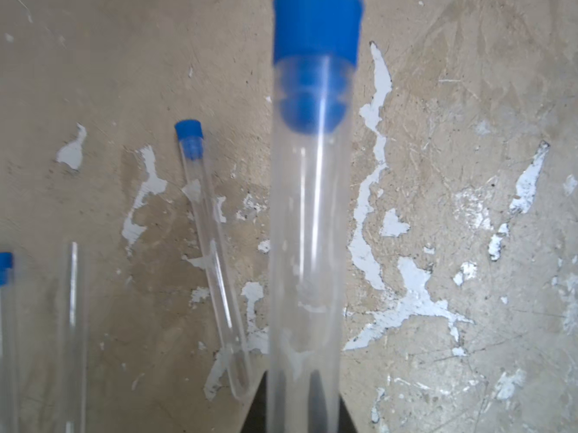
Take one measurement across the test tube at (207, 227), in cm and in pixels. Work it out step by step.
Physical span: about 16.3 cm
Edges: (184, 120), (244, 397)
Apparent span = sqrt((244 - 184)^2 + (397 - 120)^2) = 283 px
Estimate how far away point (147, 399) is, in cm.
18.3
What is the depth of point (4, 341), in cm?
20.2
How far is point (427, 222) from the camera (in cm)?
16.9
